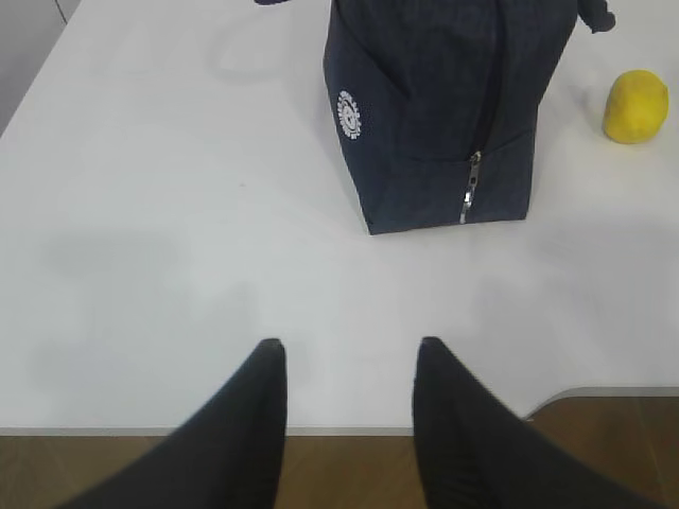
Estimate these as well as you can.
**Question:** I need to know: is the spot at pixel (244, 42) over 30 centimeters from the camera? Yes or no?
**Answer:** yes

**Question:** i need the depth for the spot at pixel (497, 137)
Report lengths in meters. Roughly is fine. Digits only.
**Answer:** 0.37

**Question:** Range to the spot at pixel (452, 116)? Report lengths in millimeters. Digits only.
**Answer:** 347

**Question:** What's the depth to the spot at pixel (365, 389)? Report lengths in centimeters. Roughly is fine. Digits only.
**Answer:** 37

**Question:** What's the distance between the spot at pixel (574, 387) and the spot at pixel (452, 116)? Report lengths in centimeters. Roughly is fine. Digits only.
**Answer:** 21

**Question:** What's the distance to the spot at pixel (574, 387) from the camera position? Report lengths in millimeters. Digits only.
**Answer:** 365

